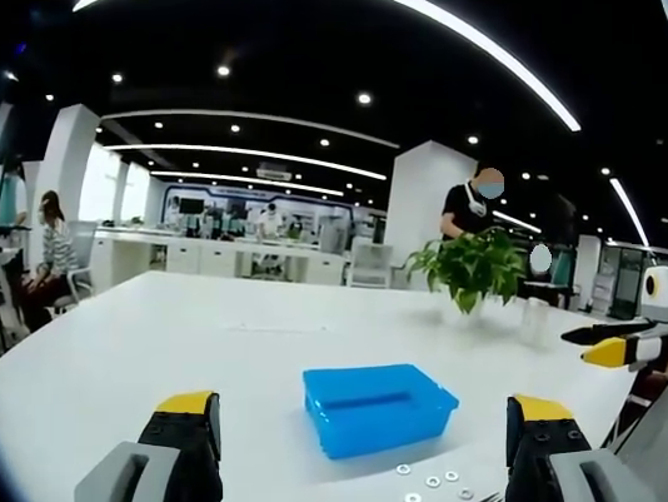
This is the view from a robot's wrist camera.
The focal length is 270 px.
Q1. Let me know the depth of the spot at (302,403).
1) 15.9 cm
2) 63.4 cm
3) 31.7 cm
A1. 3)

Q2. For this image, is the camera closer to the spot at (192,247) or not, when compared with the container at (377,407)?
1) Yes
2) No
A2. 2)

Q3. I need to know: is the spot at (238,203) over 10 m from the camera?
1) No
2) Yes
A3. 1)

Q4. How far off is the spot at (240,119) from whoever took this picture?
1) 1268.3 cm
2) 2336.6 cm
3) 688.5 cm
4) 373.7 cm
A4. 4)

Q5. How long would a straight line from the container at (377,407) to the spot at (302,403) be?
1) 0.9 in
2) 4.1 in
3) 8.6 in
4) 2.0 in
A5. 2)

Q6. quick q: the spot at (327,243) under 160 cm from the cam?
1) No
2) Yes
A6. 1)

